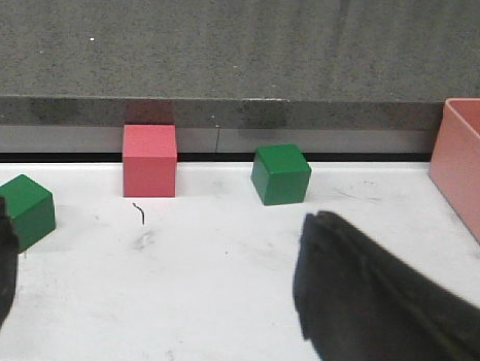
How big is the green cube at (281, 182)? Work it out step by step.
Physical span ≈ 6.7 cm
Edges: (281, 144), (281, 203)
Span in the image = 203 - 144 = 59 px
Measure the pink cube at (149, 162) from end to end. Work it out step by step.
Physical span ≈ 8.2 cm
Edges: (149, 125), (149, 196)
Span in the image = 196 - 125 = 71 px
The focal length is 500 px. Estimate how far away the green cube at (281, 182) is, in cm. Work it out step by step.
Depth = focal length · physical span / span in the image = 500 · 6.7 / 59 = 56.8 cm
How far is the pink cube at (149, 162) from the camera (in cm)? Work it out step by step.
Depth = focal length · physical span / span in the image = 500 · 8.2 / 71 = 57.7 cm
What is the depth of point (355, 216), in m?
0.569
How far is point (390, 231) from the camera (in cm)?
55.1
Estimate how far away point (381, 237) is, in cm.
54.3
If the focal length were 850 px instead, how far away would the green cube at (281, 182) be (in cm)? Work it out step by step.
Depth = focal length · physical span / span in the image = 850 · 6.7 / 59 = 96.5 cm
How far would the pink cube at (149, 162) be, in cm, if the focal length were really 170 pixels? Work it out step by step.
Depth = focal length · physical span / span in the image = 170 · 8.2 / 71 = 19.6 cm
